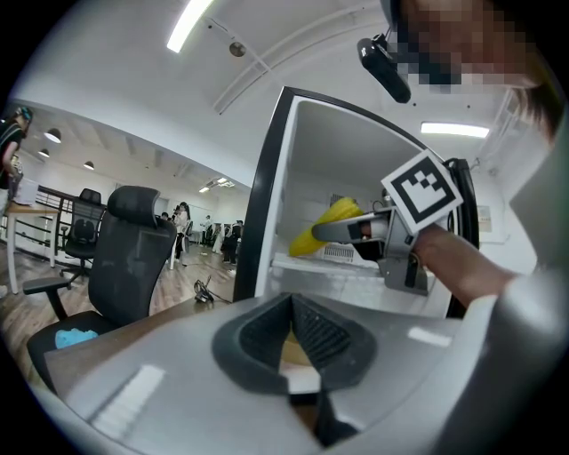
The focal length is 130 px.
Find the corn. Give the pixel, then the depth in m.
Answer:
[308,243], 0.223 m

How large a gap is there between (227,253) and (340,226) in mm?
4035

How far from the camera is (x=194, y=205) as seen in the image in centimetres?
389.8

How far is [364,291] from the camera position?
340 millimetres

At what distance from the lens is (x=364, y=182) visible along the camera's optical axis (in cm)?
33.8

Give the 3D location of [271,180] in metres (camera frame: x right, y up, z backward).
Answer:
(-0.016, 0.048, -0.137)

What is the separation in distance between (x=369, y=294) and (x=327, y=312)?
1.253 ft

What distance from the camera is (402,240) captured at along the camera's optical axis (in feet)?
0.40

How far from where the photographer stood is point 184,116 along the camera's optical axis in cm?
170.4

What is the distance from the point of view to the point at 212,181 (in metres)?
3.91

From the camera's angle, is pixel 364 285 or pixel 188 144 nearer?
pixel 364 285

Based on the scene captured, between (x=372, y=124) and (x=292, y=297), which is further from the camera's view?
(x=372, y=124)

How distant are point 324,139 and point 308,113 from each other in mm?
64

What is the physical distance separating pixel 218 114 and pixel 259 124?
93.8 centimetres

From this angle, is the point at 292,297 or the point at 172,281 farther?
the point at 172,281

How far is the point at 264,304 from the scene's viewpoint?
85 millimetres

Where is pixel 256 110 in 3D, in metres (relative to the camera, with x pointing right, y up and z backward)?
(-0.613, 2.360, -2.206)

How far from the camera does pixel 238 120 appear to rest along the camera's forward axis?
2.45 metres
